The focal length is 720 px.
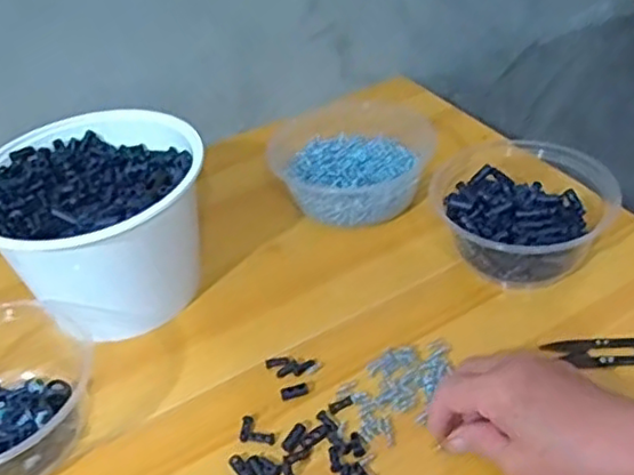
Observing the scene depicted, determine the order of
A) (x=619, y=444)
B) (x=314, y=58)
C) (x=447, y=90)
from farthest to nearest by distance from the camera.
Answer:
1. (x=447, y=90)
2. (x=314, y=58)
3. (x=619, y=444)

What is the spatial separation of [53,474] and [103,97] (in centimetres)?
35.6

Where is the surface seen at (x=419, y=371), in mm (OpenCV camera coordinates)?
(67, 88, 468)

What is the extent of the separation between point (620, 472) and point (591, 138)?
25.92 inches

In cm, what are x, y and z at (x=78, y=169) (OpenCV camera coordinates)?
(-17.9, -5.1, 54.5)

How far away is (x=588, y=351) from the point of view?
466 mm

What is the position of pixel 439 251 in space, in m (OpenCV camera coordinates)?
(0.097, 0.011, 0.565)

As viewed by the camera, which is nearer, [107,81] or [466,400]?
[466,400]

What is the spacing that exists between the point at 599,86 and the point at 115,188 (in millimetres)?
635

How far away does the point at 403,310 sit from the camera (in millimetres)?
524

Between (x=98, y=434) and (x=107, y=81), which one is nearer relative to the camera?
(x=98, y=434)

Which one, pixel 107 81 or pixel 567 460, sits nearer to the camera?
pixel 567 460

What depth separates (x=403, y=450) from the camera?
42.8 cm

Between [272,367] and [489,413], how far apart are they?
0.529 ft

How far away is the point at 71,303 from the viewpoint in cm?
50.5

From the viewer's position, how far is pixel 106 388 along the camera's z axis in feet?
1.609

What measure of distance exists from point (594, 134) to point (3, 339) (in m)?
0.735

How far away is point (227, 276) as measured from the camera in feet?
1.860

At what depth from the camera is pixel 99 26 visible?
64.6 centimetres

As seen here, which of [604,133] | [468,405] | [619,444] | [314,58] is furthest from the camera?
[604,133]

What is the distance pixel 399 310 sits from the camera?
1.722 feet

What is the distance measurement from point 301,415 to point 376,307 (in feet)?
0.358

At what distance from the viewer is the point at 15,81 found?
2.120 feet
